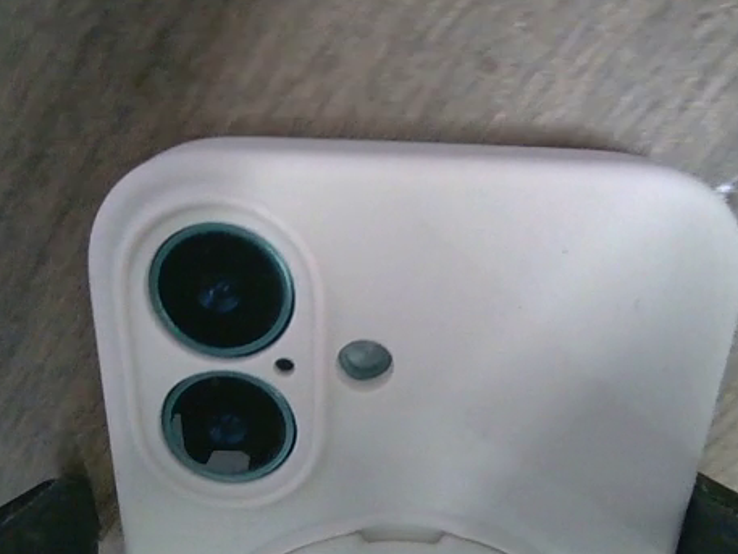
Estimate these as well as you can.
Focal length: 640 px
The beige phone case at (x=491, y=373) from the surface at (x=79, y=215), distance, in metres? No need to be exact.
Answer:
~0.06 metres
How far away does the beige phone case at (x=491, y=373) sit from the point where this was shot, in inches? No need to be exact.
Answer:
Approximately 3 inches.
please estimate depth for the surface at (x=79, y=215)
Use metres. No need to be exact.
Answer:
0.08 metres, roughly.
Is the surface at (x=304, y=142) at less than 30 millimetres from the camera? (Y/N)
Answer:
N
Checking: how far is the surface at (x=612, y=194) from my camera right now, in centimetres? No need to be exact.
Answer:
Looks like 7 centimetres.
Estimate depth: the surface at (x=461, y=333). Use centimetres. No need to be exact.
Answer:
I'd estimate 7 centimetres.
